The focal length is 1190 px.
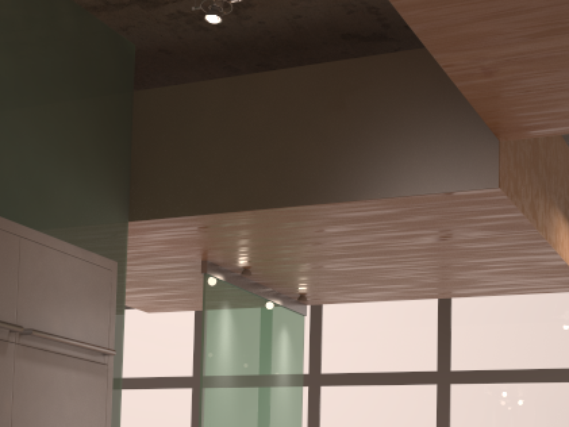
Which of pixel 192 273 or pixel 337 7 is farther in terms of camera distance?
pixel 192 273

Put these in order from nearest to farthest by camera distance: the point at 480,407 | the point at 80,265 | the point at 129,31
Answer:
the point at 80,265, the point at 129,31, the point at 480,407

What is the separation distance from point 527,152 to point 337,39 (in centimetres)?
92

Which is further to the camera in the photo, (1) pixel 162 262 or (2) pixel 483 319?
(2) pixel 483 319

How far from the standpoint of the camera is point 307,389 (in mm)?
9311

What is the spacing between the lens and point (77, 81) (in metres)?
4.81

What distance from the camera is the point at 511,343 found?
8.80m

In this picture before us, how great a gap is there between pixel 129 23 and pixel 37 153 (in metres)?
0.84

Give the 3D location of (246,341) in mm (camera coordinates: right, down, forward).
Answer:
(-196, 664, 6212)

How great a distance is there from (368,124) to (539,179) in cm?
91

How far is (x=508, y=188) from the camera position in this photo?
465 centimetres

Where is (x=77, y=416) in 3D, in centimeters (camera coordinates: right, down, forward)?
(-69, 67, 388)

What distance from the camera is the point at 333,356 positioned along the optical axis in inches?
366

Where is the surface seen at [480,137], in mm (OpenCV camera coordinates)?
(717, -271, 4581)

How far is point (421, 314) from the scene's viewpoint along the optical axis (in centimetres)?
911

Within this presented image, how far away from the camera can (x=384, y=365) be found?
9122mm

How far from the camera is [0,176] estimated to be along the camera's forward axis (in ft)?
14.0

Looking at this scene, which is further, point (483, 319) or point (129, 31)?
point (483, 319)

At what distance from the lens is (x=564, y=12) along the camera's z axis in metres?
3.44

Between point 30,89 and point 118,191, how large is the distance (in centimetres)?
70

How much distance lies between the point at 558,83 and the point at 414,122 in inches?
32.5

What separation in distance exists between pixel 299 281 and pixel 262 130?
1.55 metres

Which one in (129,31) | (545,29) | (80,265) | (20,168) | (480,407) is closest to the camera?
(545,29)
